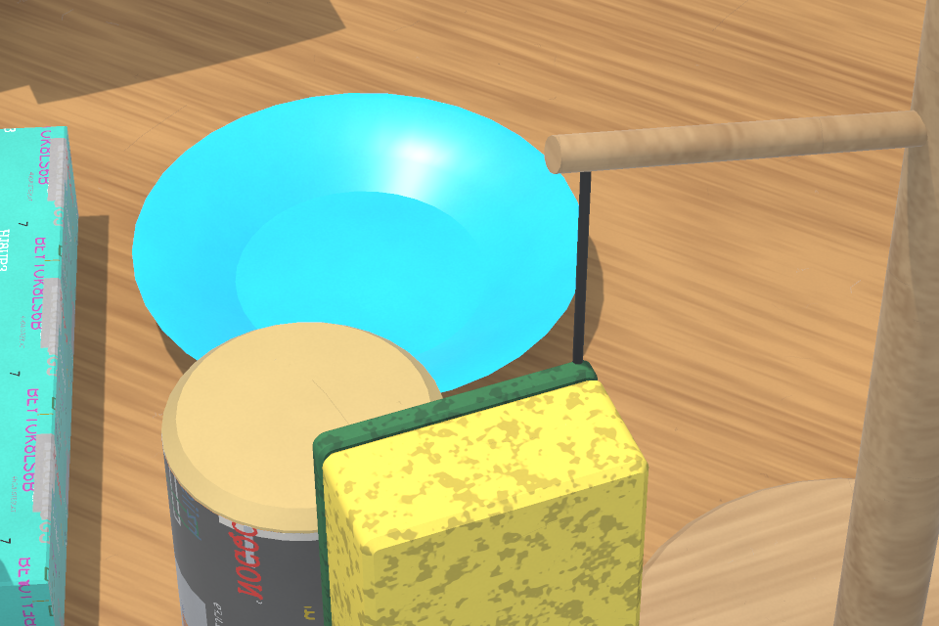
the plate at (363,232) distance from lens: 929 millimetres
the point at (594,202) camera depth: 946 millimetres
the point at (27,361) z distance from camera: 835 millimetres
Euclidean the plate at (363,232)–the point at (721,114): 139 millimetres
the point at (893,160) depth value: 961 millimetres
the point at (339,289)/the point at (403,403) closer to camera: the point at (403,403)
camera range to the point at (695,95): 985 millimetres
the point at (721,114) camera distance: 978 millimetres
